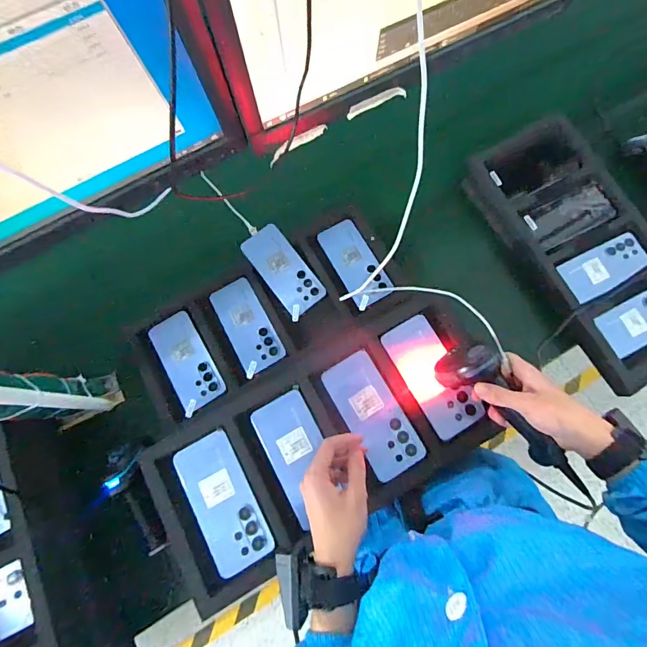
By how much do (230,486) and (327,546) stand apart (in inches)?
7.62

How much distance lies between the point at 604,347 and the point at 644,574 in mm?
476

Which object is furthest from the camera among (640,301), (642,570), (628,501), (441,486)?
(640,301)

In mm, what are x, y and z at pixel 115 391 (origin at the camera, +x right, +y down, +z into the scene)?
(-366, 112, 766)

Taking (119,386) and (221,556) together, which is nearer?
(221,556)

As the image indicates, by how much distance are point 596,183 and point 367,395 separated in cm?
60.5

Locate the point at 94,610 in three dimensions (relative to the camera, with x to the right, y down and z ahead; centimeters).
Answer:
(-30.0, 37.3, 61.2)

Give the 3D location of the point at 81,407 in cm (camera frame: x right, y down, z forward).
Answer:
(-37.6, 12.4, 68.4)

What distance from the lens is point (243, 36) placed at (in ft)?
0.82

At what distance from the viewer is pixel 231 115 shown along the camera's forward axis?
1.048ft

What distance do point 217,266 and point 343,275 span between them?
0.24 meters

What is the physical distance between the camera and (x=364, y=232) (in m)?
0.80

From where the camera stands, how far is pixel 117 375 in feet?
2.53

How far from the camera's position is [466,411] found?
591 millimetres

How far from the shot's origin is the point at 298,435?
603 millimetres

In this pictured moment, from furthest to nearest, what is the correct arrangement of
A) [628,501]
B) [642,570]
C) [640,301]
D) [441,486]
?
1. [640,301]
2. [441,486]
3. [628,501]
4. [642,570]

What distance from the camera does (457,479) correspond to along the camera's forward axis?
1.849ft

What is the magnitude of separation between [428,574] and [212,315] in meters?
0.55

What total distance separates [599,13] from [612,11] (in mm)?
46

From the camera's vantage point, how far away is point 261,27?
0.813 ft

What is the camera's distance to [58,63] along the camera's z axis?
211 mm

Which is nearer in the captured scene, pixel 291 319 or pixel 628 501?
pixel 628 501

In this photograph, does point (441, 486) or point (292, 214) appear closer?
point (441, 486)
